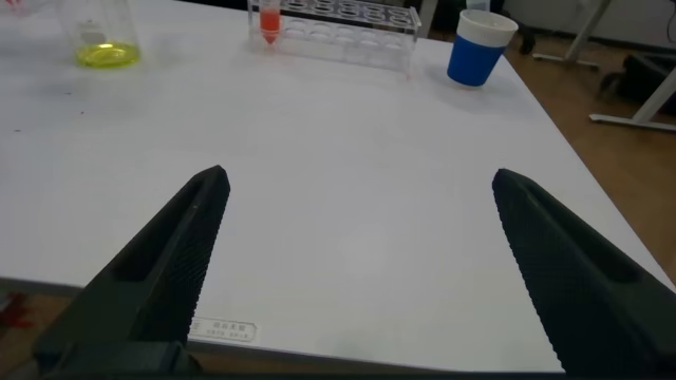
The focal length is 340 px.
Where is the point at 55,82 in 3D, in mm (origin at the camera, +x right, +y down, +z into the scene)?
(-317, -125, 384)

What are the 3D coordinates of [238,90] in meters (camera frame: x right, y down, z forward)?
(-0.120, -0.127, 0.422)

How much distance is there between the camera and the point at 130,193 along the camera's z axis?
0.923ft

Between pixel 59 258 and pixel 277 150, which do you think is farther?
pixel 277 150

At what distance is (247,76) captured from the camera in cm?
44.9

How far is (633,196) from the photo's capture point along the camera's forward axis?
1557 millimetres

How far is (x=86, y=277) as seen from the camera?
225mm

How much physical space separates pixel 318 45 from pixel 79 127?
0.332 m

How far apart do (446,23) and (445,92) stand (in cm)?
283.2

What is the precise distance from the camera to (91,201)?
271mm

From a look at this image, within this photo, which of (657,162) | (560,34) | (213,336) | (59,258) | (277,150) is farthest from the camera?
(560,34)

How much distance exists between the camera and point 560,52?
2873 millimetres

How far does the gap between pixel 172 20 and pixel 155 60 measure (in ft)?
0.486

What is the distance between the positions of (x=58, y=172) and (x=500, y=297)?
0.373 m

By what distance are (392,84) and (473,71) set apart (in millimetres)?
115

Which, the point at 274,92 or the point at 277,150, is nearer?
the point at 277,150

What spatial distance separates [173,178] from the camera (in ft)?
0.983

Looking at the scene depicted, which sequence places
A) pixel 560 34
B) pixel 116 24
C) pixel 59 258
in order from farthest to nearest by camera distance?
1. pixel 560 34
2. pixel 116 24
3. pixel 59 258

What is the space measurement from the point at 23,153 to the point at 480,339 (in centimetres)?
40.1

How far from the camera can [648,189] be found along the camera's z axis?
161.4cm

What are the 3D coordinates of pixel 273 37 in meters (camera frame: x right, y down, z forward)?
(-0.091, -0.227, 0.497)

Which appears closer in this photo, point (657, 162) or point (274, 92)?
point (274, 92)

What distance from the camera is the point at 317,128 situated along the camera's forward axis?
0.385 metres
